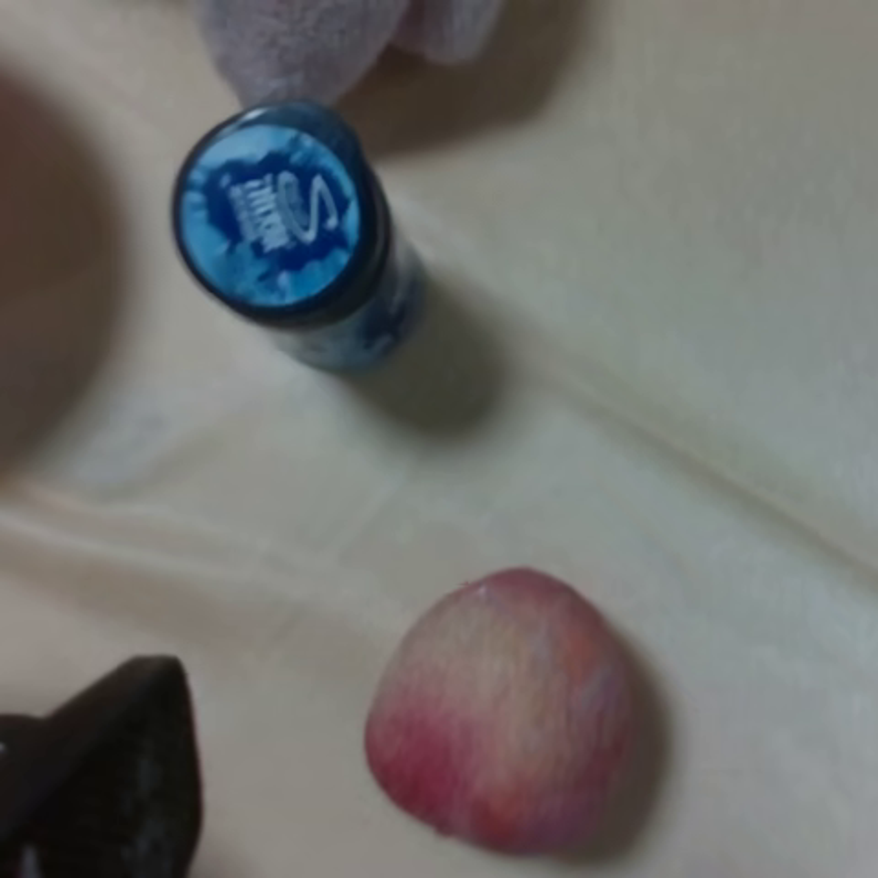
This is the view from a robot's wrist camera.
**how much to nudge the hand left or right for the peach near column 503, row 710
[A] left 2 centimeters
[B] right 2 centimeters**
A

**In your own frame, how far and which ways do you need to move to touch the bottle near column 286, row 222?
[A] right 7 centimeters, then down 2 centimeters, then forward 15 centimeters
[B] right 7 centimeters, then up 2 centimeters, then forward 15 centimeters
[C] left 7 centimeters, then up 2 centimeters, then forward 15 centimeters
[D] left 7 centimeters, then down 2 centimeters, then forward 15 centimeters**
C

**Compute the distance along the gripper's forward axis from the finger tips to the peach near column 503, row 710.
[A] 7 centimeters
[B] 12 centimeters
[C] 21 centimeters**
B

